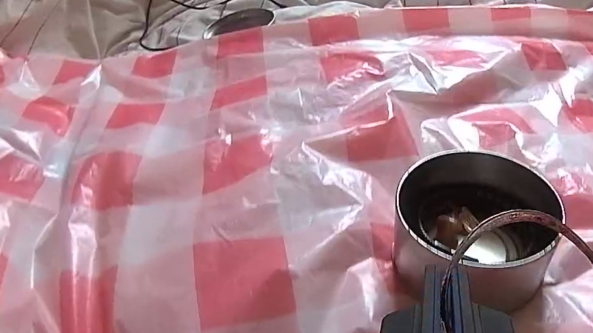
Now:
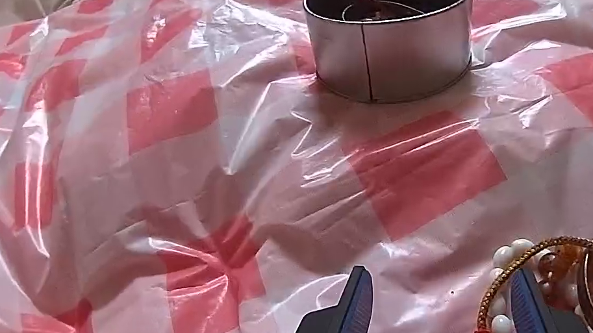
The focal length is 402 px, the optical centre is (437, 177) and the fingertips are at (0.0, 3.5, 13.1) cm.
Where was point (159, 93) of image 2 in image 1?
[229, 256]
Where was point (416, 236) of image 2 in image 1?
out of view
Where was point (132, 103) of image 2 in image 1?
[200, 260]
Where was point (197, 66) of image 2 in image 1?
[271, 232]
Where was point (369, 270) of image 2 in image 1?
out of view
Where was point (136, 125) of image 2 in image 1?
[206, 293]
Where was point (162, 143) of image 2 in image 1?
[235, 326]
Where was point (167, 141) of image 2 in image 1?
[241, 325]
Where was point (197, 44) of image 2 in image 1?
[271, 199]
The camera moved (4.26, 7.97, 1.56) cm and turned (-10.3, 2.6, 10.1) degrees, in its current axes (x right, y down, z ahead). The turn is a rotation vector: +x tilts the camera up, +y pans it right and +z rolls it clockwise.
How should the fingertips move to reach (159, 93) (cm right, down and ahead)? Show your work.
Match in image 1: (229, 256)
Lens distortion: too large to triangulate
Depth by eye ≈ 19.3 cm
Right of the camera ≈ -16.5 cm
Down from the camera ≈ -5.0 cm
Offset = (right, down, depth) - fingertips = (-16.5, -5.0, 19.3) - (0.0, 3.5, 13.1) = (-16.5, -8.5, 6.2) cm
Between the fingers? no
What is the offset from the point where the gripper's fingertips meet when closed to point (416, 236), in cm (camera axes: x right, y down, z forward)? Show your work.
Match in image 1: out of view, so can't triangulate
Depth by eye ≈ 16.3 cm
Right of the camera = (x - centre x) × depth / focal length = (416 - 437) × 16.3 / 402 = -0.9 cm
Down from the camera = (y - centre y) × depth / focal length = (236 - 177) × 16.3 / 402 = 2.4 cm
Offset = (right, down, depth) - fingertips = (-0.9, 2.4, 16.3) - (0.0, 3.5, 13.1) = (-0.9, -1.1, 3.2) cm
Between the fingers? no
